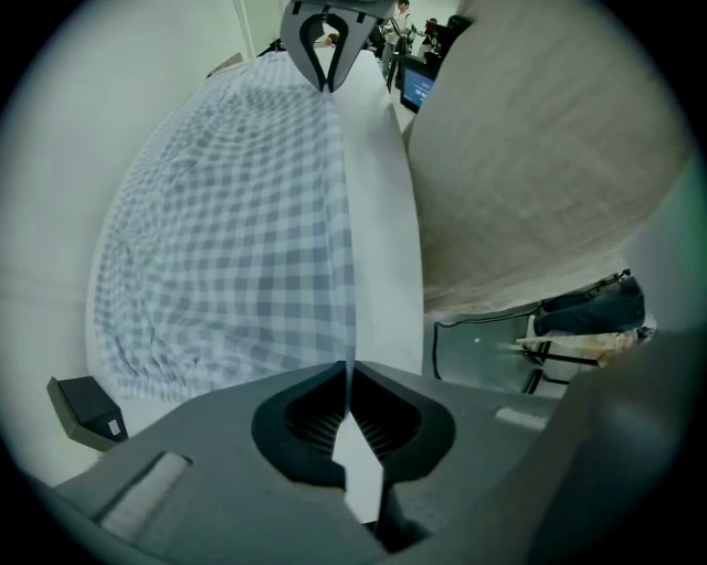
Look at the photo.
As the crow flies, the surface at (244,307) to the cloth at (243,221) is nine centimetres.
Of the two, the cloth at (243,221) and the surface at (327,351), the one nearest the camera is the surface at (327,351).
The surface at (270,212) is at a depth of fifteen centimetres.
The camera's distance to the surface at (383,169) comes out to seventeen centimetres.
